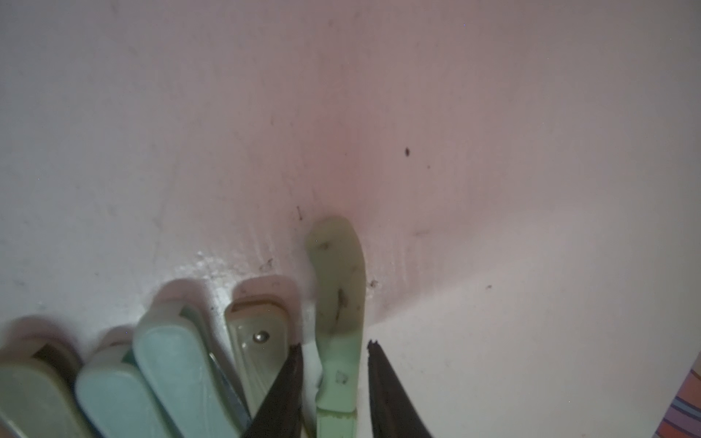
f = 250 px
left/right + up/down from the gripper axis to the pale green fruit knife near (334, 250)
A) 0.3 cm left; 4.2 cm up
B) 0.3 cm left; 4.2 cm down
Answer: A)
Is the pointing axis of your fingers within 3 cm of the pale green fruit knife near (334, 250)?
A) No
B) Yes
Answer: A)
